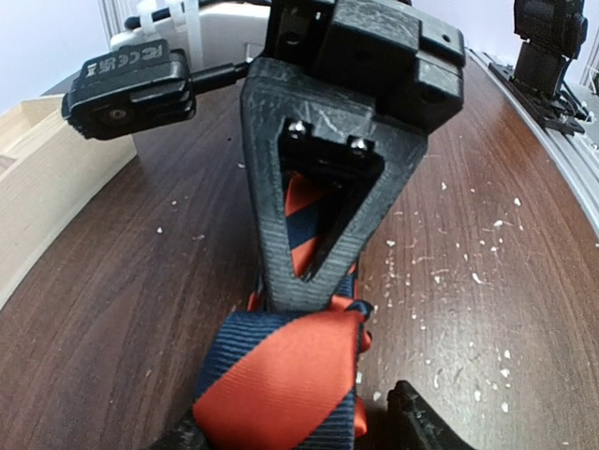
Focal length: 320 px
Need the left-right offset of the roll at (281, 384) wrt the fingertips. Reply in plain English. The left-right offset of the roll at (281, 384) with respect to the end effector is 0.7 centimeters left.
distance from camera to the roll at (281, 384)? Reply in plain English. The distance between the lens and the roll at (281, 384) is 6.6 centimeters.
